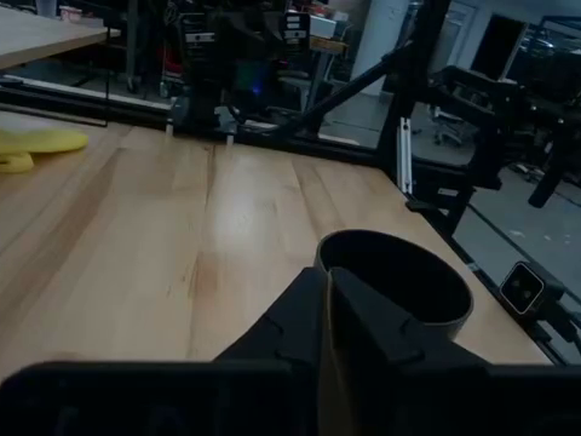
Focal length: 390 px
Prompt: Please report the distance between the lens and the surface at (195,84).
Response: 0.668 meters.

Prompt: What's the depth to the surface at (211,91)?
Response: 0.680 meters.

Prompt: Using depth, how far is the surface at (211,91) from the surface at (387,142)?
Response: 0.347 meters.

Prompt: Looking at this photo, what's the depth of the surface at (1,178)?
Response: 0.434 meters.

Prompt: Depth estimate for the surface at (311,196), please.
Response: 0.587 meters.

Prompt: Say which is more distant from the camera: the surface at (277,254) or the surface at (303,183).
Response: The surface at (303,183).

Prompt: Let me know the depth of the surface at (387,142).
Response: 0.769 meters.

